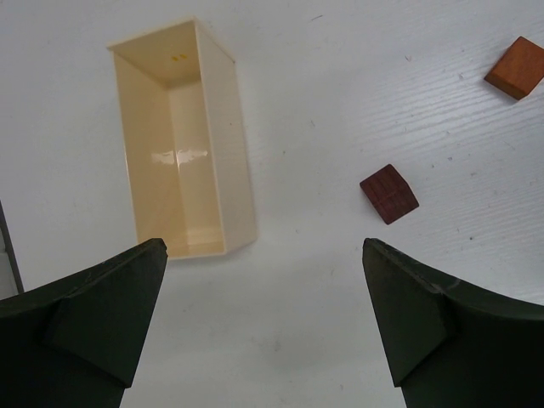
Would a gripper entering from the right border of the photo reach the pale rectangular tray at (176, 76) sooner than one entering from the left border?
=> No
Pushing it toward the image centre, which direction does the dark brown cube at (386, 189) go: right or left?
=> Left
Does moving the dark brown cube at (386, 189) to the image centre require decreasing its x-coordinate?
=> Yes
